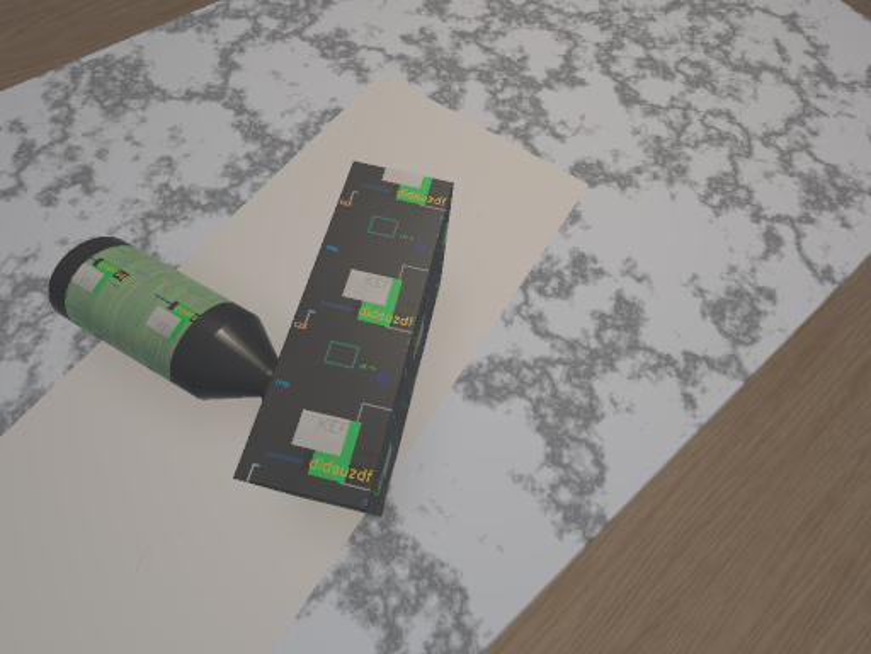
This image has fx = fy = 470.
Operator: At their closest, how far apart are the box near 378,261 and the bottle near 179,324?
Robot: 12 mm.
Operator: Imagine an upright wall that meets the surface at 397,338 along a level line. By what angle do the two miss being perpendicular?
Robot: 0°.
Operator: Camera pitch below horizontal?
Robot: 67°.
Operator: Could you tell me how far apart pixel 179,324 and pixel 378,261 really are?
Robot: 144 mm.
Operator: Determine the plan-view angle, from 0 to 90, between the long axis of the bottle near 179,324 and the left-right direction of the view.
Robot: 29°.
